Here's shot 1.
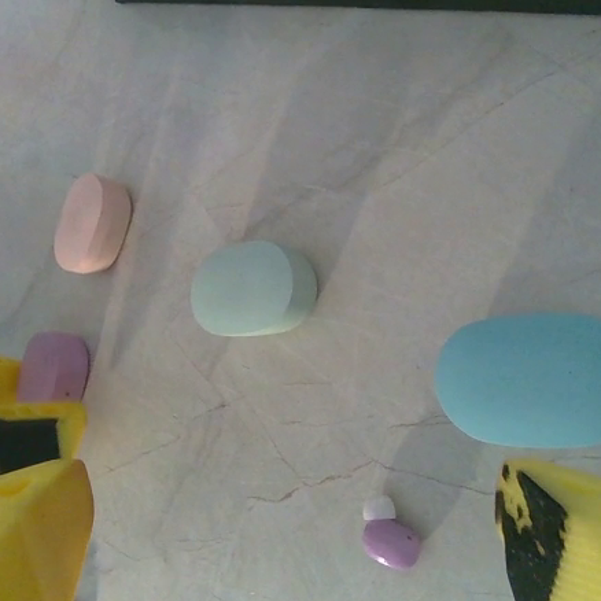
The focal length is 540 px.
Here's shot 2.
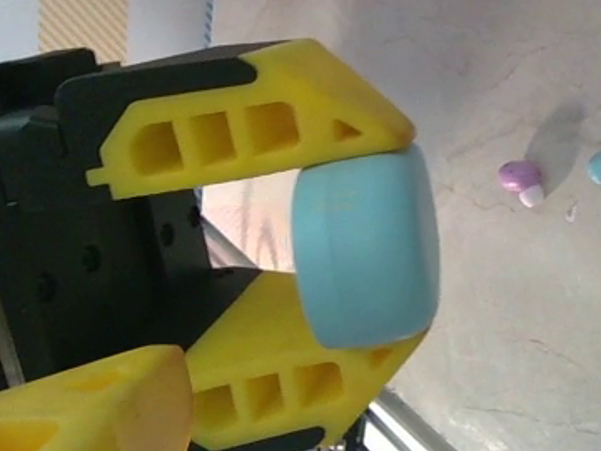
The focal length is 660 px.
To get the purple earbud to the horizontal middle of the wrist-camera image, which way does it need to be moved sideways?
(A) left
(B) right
A
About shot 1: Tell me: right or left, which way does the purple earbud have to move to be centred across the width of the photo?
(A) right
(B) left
B
